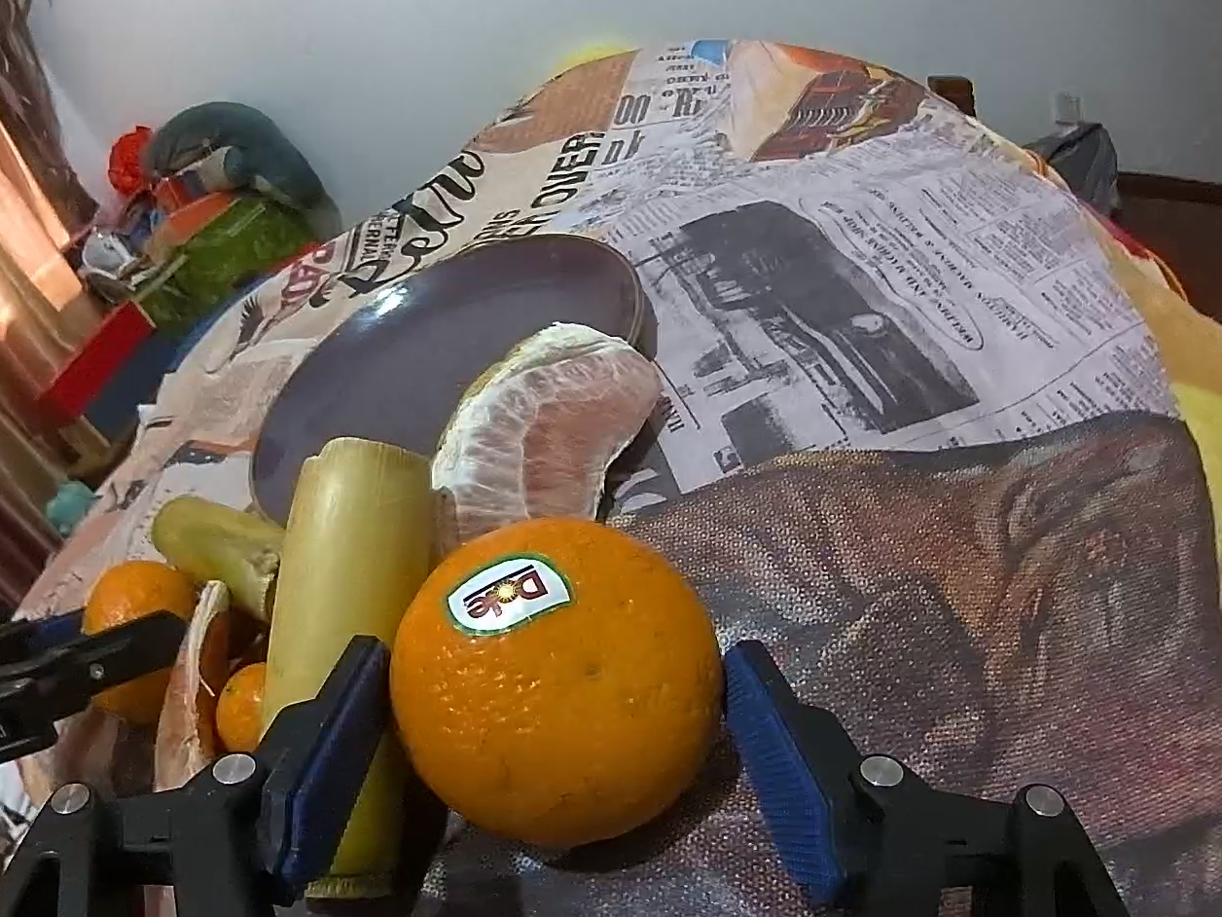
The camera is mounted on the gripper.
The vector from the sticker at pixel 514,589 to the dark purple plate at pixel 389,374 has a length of 21.7cm.
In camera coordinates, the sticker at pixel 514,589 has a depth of 10.0cm.
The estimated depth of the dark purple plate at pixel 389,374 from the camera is 28.8cm.
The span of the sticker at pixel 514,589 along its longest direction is 1.9cm.
